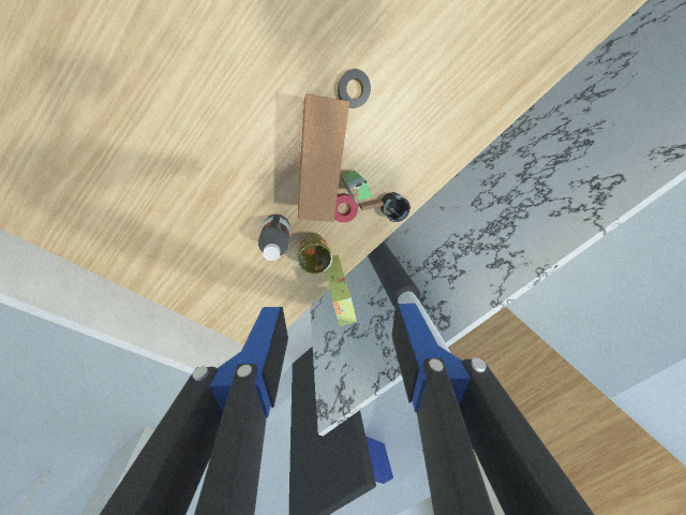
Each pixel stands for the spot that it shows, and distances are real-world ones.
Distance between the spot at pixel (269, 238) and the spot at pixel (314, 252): 168 millimetres
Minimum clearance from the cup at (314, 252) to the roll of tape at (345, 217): 52 millimetres
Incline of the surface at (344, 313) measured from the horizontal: 0 degrees
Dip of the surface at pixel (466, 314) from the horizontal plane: 90 degrees
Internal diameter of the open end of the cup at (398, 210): 51 millimetres
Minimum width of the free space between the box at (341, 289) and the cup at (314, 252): 11 millimetres
